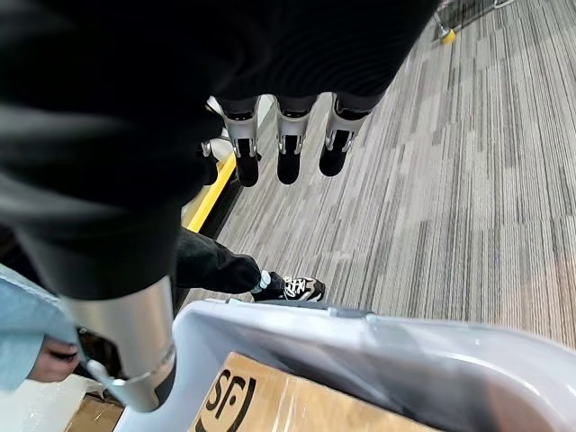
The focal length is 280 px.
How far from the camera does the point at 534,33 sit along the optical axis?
2.744ft

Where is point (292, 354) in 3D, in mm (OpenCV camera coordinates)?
(14, 97, 222)

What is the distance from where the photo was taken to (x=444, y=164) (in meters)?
0.80

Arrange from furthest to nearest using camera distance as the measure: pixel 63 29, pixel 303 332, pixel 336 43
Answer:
pixel 303 332 → pixel 336 43 → pixel 63 29

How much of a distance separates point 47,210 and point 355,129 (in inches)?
5.24

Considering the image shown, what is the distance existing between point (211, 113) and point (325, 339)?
15.4 centimetres

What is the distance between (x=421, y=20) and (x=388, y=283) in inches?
28.07

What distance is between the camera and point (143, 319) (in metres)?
0.07

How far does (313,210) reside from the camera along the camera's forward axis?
1.13m

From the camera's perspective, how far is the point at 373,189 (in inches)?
37.27

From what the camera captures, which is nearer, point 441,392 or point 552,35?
point 441,392

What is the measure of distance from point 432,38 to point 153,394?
5.258 ft

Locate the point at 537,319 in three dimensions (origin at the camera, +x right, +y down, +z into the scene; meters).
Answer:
(0.439, 0.150, 0.471)

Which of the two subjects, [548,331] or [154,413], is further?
[548,331]

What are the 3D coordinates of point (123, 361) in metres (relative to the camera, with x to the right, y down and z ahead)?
(-0.037, 0.032, 0.070)

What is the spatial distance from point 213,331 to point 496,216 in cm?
64.3

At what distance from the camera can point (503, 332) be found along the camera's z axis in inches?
4.58

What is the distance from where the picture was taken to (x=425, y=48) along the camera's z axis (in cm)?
121.6

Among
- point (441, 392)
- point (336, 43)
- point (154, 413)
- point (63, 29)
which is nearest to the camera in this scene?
point (63, 29)

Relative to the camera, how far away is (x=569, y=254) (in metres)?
0.49

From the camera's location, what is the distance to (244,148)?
6.56 inches

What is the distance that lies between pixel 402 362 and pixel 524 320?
0.51m

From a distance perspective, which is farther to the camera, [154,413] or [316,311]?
[154,413]
